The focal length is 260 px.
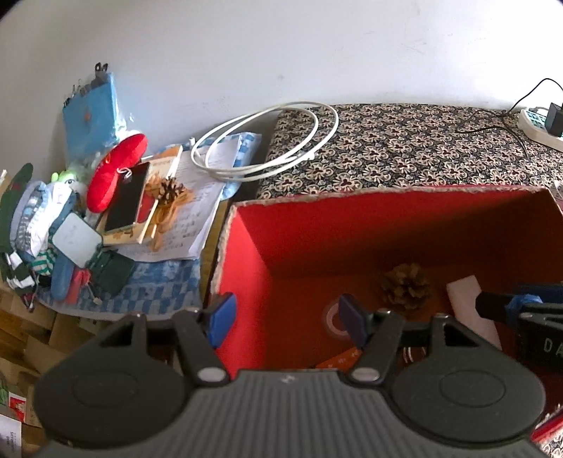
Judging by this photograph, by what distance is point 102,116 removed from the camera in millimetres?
467

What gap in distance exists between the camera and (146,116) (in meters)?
0.549

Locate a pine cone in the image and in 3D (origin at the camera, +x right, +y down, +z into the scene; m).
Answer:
[405, 287], at (0.108, 0.050, 0.226)

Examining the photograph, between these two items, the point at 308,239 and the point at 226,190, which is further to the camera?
the point at 226,190

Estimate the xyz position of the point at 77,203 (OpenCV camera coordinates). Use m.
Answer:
(-0.511, -0.074, 0.475)

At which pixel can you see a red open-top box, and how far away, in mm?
(246, 254), 219 mm

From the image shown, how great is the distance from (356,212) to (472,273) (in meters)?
0.176

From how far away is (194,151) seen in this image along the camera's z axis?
506 millimetres

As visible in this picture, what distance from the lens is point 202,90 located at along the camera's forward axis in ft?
1.688

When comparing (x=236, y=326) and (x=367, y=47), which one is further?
(x=367, y=47)

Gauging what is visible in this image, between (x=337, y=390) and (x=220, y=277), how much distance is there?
0.125 m

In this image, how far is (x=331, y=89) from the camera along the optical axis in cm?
49.8

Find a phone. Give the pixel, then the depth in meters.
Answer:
[127, 201], 0.416 meters

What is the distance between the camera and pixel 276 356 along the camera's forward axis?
0.247 metres

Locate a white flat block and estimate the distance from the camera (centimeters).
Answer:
(468,299), 22.0 centimeters

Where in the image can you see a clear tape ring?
(330, 318)

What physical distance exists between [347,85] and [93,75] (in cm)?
62.9

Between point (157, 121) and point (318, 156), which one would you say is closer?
point (318, 156)

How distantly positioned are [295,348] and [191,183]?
1.152ft

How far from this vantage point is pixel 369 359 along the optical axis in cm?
6.6

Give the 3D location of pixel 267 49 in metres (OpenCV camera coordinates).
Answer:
(-0.046, -0.377, 0.438)

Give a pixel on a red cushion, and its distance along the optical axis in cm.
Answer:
(113, 167), 44.4 cm

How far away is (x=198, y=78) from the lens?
489 millimetres
